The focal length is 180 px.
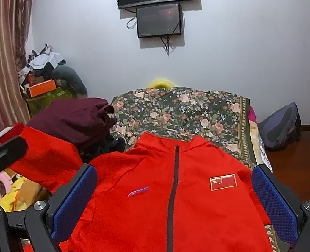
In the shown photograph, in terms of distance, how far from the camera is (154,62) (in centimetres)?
157.7

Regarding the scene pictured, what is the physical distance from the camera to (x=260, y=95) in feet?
4.78

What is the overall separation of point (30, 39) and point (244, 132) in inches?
95.90

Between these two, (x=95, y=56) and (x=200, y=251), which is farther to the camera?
(x=95, y=56)

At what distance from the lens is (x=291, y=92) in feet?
4.45

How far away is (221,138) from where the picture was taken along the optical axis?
0.74 metres

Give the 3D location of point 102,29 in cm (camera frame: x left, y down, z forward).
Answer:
(52.3, -91.4, 153.5)

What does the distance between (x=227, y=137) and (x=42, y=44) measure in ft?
7.20

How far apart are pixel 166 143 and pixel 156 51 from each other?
47.13 inches

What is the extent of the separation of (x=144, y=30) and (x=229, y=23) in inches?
28.35

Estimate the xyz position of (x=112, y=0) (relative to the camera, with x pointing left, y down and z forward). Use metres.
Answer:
(0.425, -1.159, 1.385)

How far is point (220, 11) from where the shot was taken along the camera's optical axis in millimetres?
1229

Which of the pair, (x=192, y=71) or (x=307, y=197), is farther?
(x=192, y=71)

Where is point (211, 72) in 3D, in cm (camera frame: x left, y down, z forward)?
(-48.5, -46.3, 149.4)

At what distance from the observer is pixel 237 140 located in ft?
2.36

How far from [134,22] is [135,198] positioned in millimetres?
1521

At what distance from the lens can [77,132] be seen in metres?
0.48

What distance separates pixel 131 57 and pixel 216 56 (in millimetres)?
763

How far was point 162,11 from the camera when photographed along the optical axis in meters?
1.29

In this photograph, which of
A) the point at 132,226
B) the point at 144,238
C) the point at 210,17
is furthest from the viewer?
the point at 210,17

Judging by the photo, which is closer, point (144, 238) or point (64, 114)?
point (144, 238)

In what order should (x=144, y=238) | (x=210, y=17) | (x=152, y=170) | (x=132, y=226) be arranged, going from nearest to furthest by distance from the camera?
(x=144, y=238), (x=132, y=226), (x=152, y=170), (x=210, y=17)

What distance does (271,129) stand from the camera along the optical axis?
1287 millimetres
